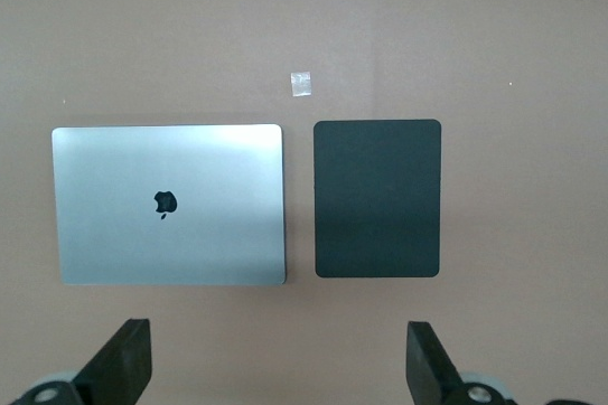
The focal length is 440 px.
Q1. Left or right: which way must the jaws travel to line up with the laptop at [168, 205]?
A1. Aligning the TCP with the laptop at [168, 205] requires a shift to the left.

Q2. tcp to the laptop at [168, 205] along the approach axis, how far
[cm]
A2. Ignoring sideways offset, the laptop at [168, 205] is ahead of the fingertips along the gripper's pointing direction by 40.2 centimeters.

